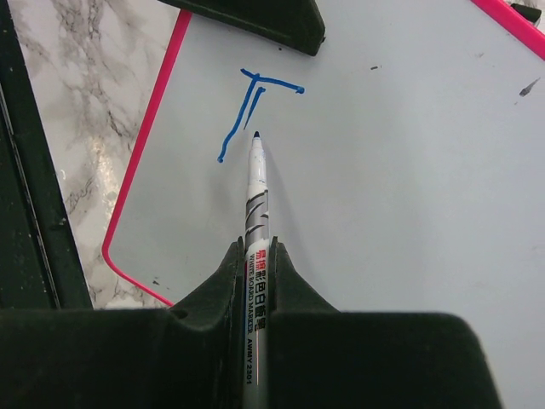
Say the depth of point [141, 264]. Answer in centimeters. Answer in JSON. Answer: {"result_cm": 28.1}
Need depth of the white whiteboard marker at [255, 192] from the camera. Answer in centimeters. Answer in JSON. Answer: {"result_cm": 14.3}
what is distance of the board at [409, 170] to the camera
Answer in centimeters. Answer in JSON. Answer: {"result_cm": 17.1}
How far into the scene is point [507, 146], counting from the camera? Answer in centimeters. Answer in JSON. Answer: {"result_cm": 15.1}
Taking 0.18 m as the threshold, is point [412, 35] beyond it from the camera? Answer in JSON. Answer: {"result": false}
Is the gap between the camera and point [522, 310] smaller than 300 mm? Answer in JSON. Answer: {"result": true}
